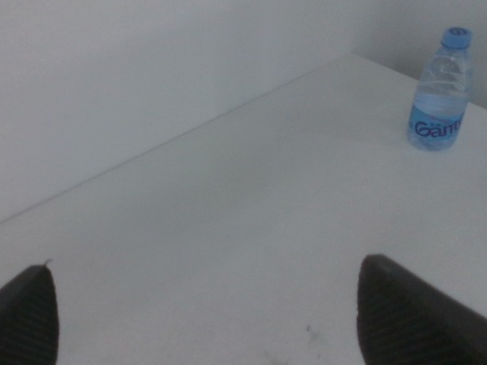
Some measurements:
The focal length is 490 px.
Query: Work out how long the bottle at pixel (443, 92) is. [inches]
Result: 6.4 in
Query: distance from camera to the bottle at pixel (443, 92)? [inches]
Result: 24.2 in
